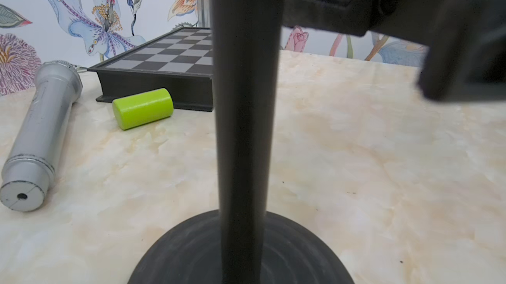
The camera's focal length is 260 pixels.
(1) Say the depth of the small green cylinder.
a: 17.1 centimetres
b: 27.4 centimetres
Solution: b: 27.4 centimetres
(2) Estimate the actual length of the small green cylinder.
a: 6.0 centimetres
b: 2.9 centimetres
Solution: a: 6.0 centimetres
